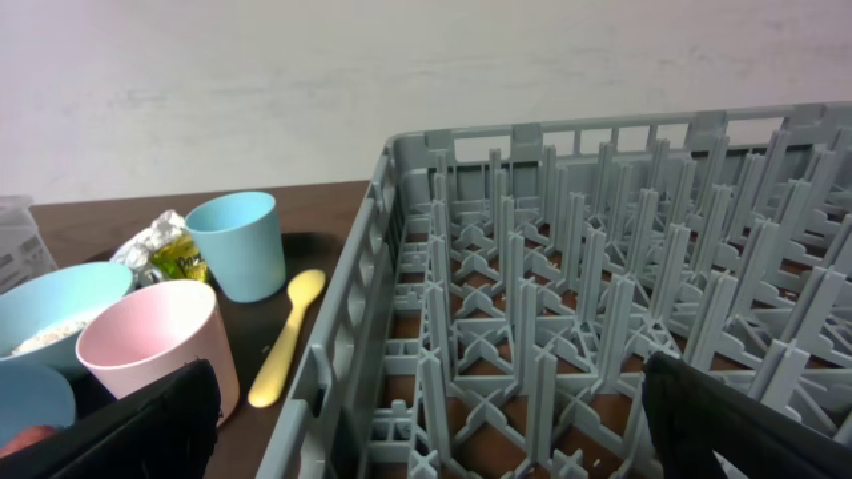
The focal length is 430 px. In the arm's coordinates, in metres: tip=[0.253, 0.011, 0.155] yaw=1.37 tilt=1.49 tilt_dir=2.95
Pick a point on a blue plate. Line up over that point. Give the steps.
Blue plate: pixel (36, 398)
Spot straight below the gripper: below the picture
Gap right in the picture: about -0.269 m
Gap up in the picture: about 0.126 m
Picture right, in the arm's axes = (cos(yaw), sin(yaw)) = (cos(1.37), sin(1.37)) = (0.199, 0.980)
Picture up, in the arm's axes = (-sin(yaw), cos(yaw)) = (-0.980, 0.199)
Move = gap right * picture right + gap up * picture up = -0.269 * (0.199, 0.980) + 0.126 * (-0.980, 0.199) = (-0.177, -0.239) m
Goal = tip + move = (0.253, 0.011) + (-0.177, -0.239) = (0.076, -0.228) m
Distance to move = sqrt((-0.177)^2 + (-0.239)^2) = 0.297 m
Already lined up (within 0.02 m)? 0.297 >= 0.02, so no
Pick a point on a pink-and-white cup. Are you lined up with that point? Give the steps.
Pink-and-white cup: pixel (157, 331)
Spot straight below the gripper: below the picture
Gap right in the picture: about -0.194 m
Gap up in the picture: about 0.156 m
Picture right, in the arm's axes = (cos(yaw), sin(yaw)) = (cos(1.37), sin(1.37)) = (0.199, 0.980)
Picture up, in the arm's axes = (-sin(yaw), cos(yaw)) = (-0.980, 0.199)
Move = gap right * picture right + gap up * picture up = -0.194 * (0.199, 0.980) + 0.156 * (-0.980, 0.199) = (-0.191, -0.159) m
Goal = tip + move = (0.253, 0.011) + (-0.191, -0.159) = (0.062, -0.148) m
Distance to move = sqrt((-0.191)^2 + (-0.159)^2) = 0.249 m
Lined up (within 0.02 m)? 0.249 >= 0.02, so no
